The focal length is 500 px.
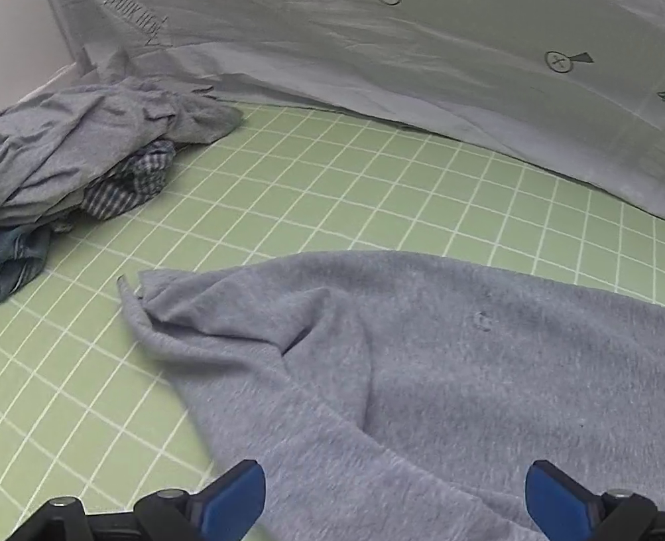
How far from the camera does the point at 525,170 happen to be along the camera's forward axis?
0.495 metres

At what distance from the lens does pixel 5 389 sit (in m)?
0.342

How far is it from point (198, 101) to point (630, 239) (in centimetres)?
49.4

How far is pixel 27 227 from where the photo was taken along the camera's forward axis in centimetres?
41.1

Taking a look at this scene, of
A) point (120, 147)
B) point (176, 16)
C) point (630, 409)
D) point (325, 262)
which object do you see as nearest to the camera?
point (630, 409)

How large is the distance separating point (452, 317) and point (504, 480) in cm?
13.1

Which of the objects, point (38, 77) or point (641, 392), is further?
point (38, 77)

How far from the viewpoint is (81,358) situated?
1.177ft

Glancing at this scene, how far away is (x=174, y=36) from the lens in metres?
0.646

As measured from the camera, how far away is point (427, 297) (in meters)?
0.371

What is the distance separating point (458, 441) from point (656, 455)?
142 millimetres

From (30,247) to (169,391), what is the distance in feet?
0.761

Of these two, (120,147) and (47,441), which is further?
(120,147)

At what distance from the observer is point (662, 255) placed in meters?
0.402

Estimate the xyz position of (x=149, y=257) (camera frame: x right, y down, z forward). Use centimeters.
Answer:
(-16.7, -1.6, 43.2)

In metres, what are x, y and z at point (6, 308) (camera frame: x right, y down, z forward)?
(-0.320, 0.022, 0.408)

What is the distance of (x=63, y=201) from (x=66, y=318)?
11.8cm

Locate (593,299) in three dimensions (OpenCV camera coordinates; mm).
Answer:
(207, 18, 358)

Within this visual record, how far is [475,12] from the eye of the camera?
426mm

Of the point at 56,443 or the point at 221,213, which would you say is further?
the point at 221,213

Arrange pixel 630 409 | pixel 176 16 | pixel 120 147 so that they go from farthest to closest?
pixel 176 16, pixel 120 147, pixel 630 409

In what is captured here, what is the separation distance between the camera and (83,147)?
43.9 centimetres

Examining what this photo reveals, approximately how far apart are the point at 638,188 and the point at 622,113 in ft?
0.286
